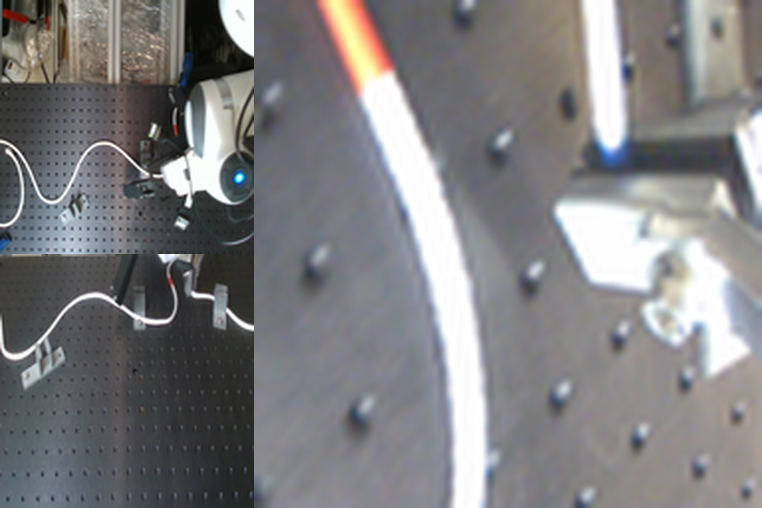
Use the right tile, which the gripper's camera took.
[INFO] pixel (739, 48) z-depth (millimeters): 214
[INFO] nearer item, pixel (668, 408) vs pixel (315, 298): pixel (315, 298)
[INFO] pixel (520, 311) depth (from camera) (millimeters): 159
